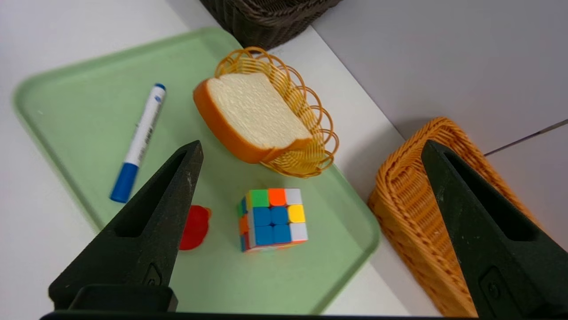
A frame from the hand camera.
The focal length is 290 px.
depth of the green tray @ column 80, row 102 (centimeters):
30.9
point-to-point distance the green tray @ column 80, row 102–the puzzle cube @ column 273, row 229 (centimeters):
24.9
true width of the puzzle cube @ column 273, row 229 (centimeters):
7.1
the small round yellow basket @ column 304, row 162 compared to the puzzle cube @ column 273, row 229, nearer:
puzzle cube
range the bread slice @ column 253, row 122 to the small round yellow basket @ column 304, row 162 (centimeters):
10.3
measured depth of the bread slice @ column 253, row 122 (centimeters):
28.6
